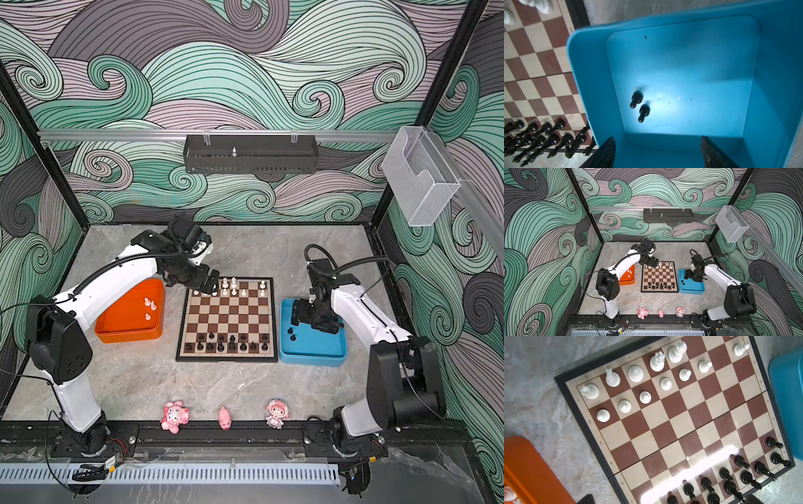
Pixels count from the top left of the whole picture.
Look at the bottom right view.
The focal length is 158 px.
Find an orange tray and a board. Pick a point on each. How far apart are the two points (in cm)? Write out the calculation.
Orange tray: at (521, 462), depth: about 18.8 cm
Board: at (679, 423), depth: about 23.7 cm
Difference across the image: about 19.6 cm
Depth difference = 23.7 - 18.8 = 4.9 cm
Straight-line distance = sqrt(difference across the image^2 + depth difference^2) = sqrt(19.6^2 + 4.9^2) = 20.2 cm
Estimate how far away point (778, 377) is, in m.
0.258
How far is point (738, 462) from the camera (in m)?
0.254
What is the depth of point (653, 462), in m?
0.234
